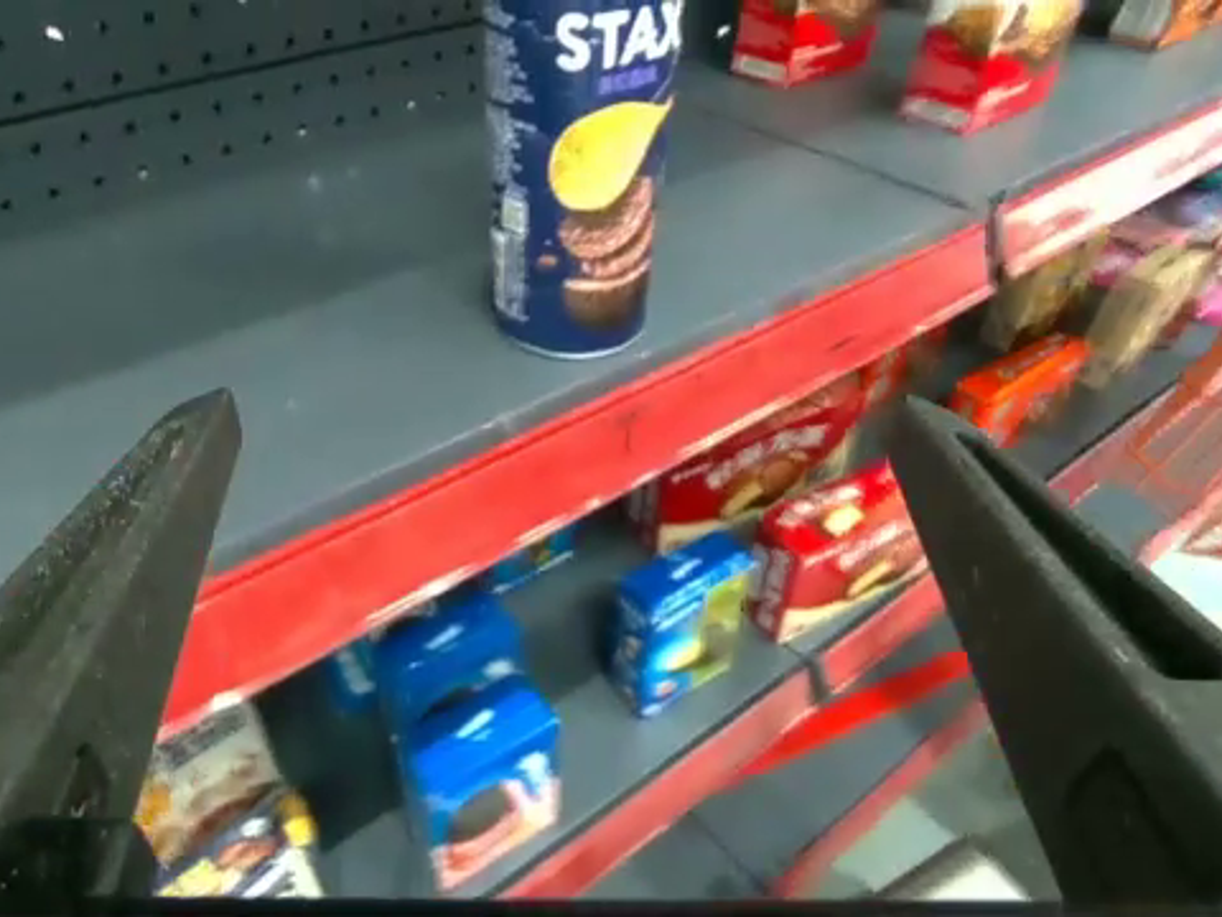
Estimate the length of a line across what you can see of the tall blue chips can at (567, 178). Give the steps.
Physical size: about 5.9 cm
Edges: (492, 178), (660, 178)
Size in pixels = 660 - 492 = 168 px
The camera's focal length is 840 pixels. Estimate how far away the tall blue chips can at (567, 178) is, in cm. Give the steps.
Distance from the camera = focal length * physical size / size in pixels = 840 * 5.9 / 168 = 29.5 cm
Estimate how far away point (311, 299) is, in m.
0.37
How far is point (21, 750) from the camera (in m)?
0.07
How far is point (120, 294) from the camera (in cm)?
37.4
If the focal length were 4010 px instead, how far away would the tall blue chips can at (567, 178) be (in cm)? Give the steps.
Distance from the camera = focal length * physical size / size in pixels = 4010 * 5.9 / 168 = 140.8 cm
